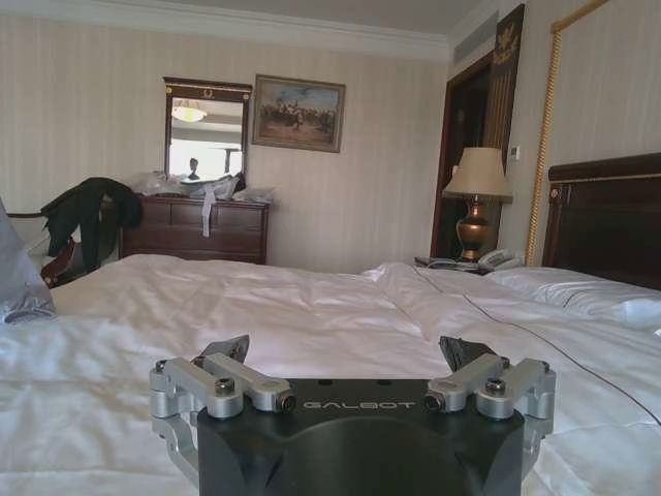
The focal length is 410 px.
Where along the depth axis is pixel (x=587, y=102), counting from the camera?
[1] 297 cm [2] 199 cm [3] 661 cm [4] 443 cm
2

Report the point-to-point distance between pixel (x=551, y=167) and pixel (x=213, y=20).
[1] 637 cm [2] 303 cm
2

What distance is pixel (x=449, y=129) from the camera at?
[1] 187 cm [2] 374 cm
2

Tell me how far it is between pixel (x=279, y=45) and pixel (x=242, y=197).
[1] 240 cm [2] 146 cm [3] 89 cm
2

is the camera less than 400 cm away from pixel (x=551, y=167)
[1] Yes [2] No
1

